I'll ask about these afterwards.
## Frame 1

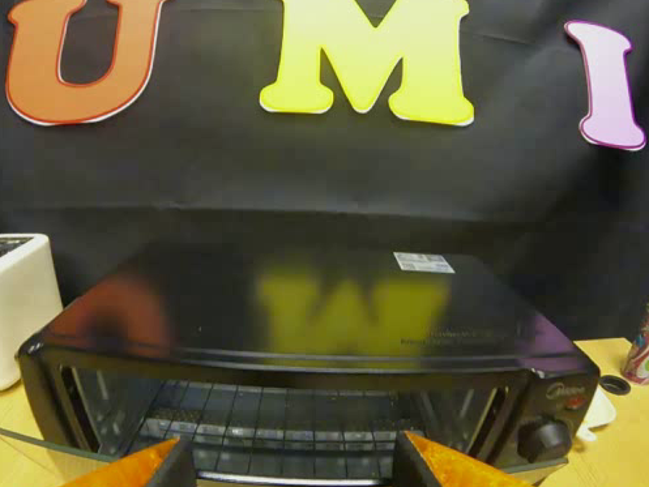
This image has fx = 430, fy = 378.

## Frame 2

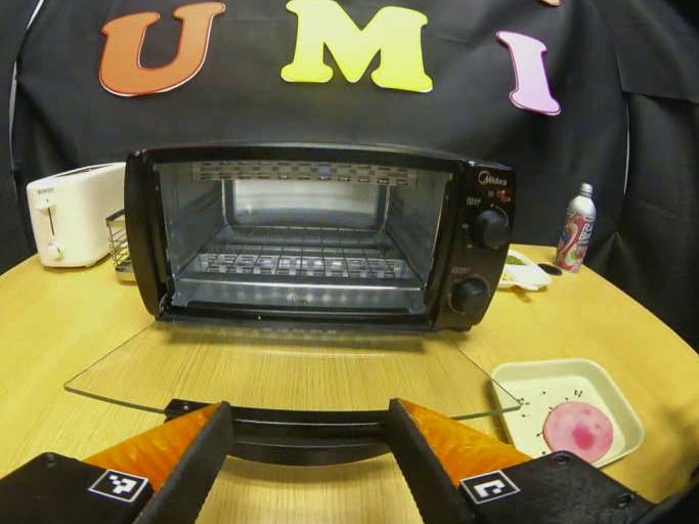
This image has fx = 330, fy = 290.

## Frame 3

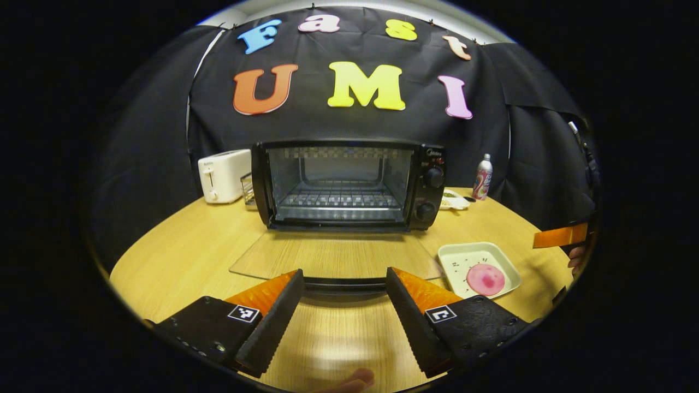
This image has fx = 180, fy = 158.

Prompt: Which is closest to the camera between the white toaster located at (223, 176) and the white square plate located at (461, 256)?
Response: The white square plate

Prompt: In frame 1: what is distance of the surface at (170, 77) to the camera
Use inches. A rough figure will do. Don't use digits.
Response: Twenty-one inches

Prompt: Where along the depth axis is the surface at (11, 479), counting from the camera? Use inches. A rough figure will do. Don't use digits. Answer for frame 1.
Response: Nine inches

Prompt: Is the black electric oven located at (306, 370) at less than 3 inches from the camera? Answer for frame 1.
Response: No

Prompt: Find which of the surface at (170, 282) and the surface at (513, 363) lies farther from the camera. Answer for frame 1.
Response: The surface at (170, 282)

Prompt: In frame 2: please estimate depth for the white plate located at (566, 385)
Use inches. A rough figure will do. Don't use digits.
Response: Ten inches

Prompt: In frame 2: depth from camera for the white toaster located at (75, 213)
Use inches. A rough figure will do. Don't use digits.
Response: Thirteen inches

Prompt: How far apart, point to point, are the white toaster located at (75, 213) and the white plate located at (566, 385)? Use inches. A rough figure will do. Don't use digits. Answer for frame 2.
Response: Twenty-five inches

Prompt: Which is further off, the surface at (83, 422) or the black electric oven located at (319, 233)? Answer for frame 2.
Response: The black electric oven located at (319, 233)

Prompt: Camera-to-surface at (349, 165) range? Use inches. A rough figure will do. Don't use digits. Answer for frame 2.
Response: Nine inches

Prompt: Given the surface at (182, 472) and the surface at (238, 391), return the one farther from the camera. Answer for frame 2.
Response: The surface at (238, 391)

